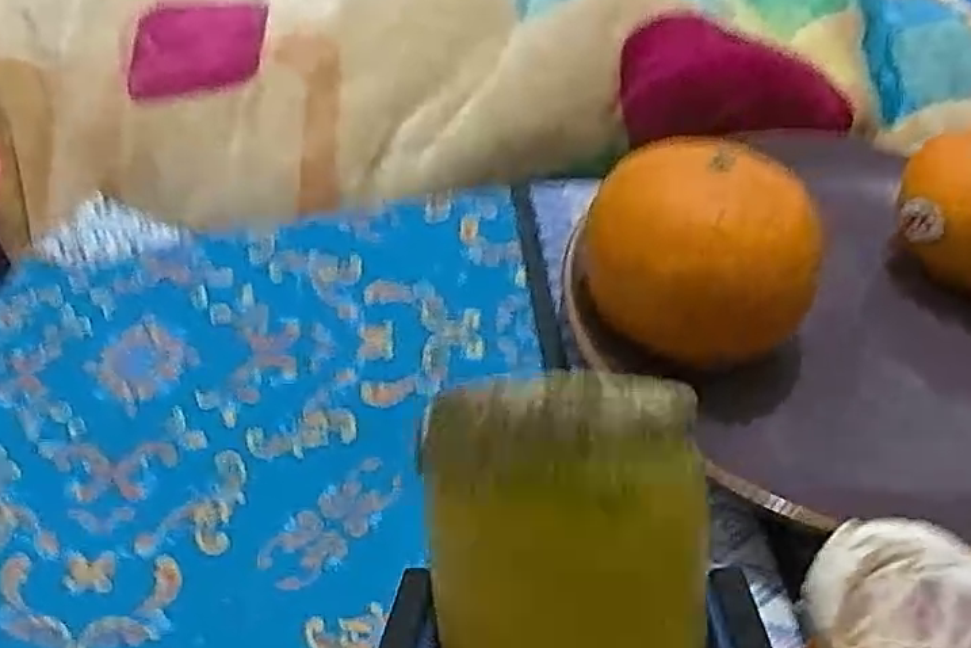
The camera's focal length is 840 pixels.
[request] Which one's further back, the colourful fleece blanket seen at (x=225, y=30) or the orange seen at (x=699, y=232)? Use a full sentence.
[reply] Seen from the camera, of the colourful fleece blanket seen at (x=225, y=30) and the orange seen at (x=699, y=232) the further one is the colourful fleece blanket.
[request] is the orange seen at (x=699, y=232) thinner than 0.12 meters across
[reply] Yes
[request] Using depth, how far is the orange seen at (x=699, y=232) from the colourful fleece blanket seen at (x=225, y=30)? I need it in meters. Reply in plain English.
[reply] Straight-line distance, the orange seen at (x=699, y=232) to the colourful fleece blanket seen at (x=225, y=30): 0.404 meters.
